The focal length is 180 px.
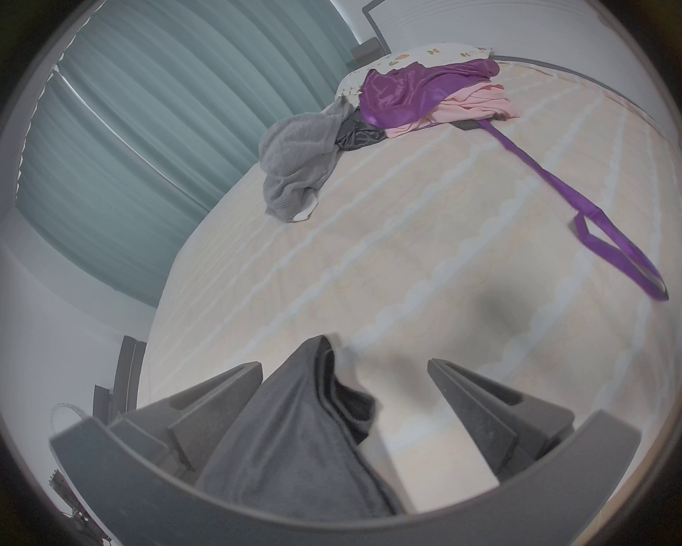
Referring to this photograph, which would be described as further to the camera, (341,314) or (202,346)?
(202,346)

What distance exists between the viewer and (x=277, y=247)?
0.279m

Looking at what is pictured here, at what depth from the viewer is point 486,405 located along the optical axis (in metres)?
0.045

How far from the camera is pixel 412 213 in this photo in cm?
17.8

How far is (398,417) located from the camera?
0.339ft

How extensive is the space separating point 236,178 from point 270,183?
129.6 centimetres

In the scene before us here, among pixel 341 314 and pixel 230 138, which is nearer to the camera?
pixel 341 314

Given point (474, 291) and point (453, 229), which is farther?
point (453, 229)

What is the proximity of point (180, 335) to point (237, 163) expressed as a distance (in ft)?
4.214

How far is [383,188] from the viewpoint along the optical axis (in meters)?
0.220

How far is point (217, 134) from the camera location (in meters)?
0.929

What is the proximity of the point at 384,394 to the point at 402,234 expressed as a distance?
14.0 cm

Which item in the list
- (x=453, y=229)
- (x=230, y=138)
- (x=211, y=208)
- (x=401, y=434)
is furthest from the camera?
(x=211, y=208)

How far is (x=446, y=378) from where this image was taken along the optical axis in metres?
0.072

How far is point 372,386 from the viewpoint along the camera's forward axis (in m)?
0.123

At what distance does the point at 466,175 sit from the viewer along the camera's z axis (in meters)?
0.162

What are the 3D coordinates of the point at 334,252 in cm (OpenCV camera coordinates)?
(-0.8, -2.4, 20.8)

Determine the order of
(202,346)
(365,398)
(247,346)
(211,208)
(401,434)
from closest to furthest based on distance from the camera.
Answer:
(401,434) → (365,398) → (247,346) → (202,346) → (211,208)

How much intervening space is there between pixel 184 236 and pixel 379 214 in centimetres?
185.4

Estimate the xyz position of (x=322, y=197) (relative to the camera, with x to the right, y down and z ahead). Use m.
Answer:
(-0.030, -0.124, 0.286)

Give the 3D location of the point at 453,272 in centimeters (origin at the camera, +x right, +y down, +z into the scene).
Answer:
(8.8, -0.1, 13.0)

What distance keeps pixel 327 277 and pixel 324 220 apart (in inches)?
3.70

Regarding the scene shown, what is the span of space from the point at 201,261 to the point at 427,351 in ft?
2.155
